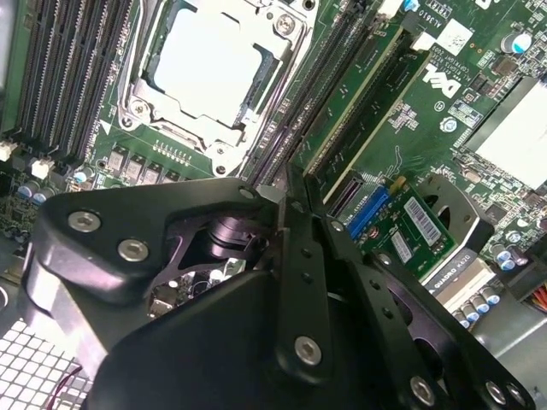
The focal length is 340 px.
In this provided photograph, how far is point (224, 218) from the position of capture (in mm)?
110

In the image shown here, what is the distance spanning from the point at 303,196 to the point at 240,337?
0.082 metres

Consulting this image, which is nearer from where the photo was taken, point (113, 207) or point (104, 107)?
point (113, 207)

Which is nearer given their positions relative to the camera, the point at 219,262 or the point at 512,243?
the point at 219,262

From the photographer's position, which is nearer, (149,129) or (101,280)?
(101,280)

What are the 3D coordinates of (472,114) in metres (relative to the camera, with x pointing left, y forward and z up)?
(-0.103, 0.174, 0.045)

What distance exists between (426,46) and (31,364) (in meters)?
0.245

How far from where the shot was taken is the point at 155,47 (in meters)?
0.159

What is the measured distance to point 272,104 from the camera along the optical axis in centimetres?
17.3

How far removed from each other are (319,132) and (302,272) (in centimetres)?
9.9

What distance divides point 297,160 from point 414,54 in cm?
7.3

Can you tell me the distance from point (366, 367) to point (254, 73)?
0.135m

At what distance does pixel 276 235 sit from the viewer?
107 mm

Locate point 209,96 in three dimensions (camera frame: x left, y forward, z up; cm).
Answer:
(3.1, 16.7, 5.3)

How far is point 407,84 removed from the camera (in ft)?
0.451

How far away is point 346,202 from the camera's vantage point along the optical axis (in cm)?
19.3

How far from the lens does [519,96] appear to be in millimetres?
161

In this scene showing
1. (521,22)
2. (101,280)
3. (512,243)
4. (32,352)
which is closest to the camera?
(101,280)

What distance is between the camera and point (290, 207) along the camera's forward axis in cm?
12.5

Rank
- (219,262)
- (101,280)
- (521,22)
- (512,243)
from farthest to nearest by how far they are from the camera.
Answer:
(512,243), (521,22), (219,262), (101,280)

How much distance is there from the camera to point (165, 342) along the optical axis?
0.061 meters

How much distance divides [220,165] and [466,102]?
133mm

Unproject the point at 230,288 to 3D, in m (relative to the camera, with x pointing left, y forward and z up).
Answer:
(0.010, 0.081, -0.021)
